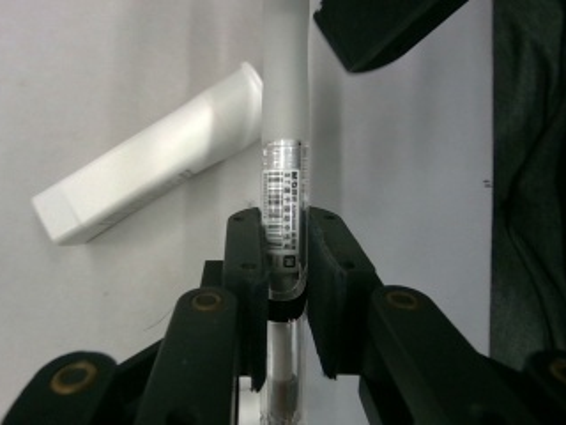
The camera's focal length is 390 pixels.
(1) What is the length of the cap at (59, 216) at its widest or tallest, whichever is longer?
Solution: 0.019m.
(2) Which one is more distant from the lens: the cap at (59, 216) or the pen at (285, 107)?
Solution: The cap.
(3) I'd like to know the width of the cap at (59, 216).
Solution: 0.010m.
